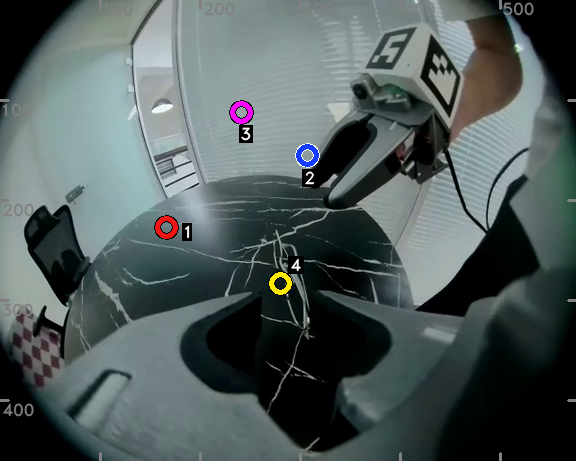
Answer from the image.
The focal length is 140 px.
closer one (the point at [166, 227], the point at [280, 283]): the point at [280, 283]
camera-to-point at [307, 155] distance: 484 millimeters
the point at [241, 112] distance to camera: 453 millimeters
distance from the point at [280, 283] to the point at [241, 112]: 655 millimeters
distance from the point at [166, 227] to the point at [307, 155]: 520 millimeters
